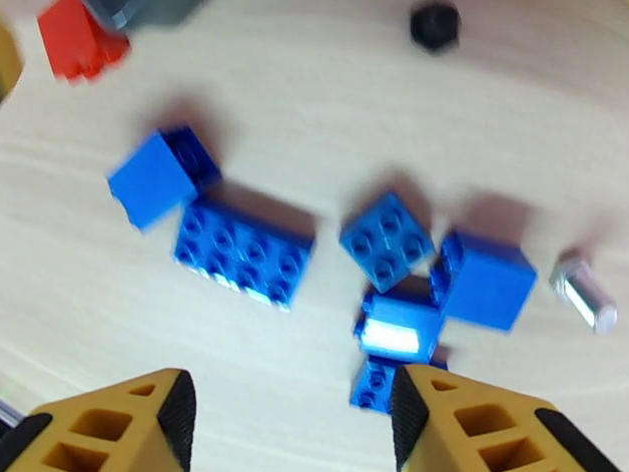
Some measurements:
<question>Counting objects from the left edge of the photo, would the blue brick at (386, 241) be counted before the silvery metal bolt at (572, 281)?</question>
<answer>yes</answer>
<question>Which direction of camera yaw, right or left, would take the silvery metal bolt at (572, 281) farther from the middle of the image?</question>
<answer>left</answer>
